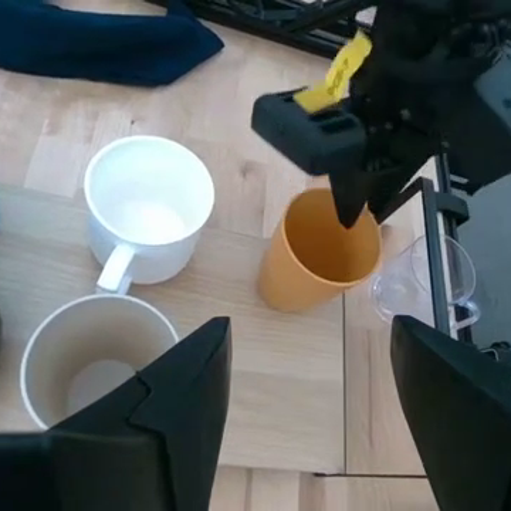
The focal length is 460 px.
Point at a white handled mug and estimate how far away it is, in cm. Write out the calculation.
Pixel: (149, 186)
Edges: (90, 219), (211, 206)
Span in pixels = sqrt((211 - 90)^2 + (219 - 206)^2) = 122 px
Real span: about 8.0 cm
Distance from the camera = focal length * real span / span in pixels = 460 * 8.0 / 122 = 30.2 cm
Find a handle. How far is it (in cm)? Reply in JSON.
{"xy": [115, 278], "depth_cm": 28.9}
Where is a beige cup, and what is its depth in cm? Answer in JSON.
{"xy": [320, 257], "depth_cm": 39.5}
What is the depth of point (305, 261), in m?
0.41
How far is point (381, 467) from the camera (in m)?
0.42
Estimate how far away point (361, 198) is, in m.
0.30
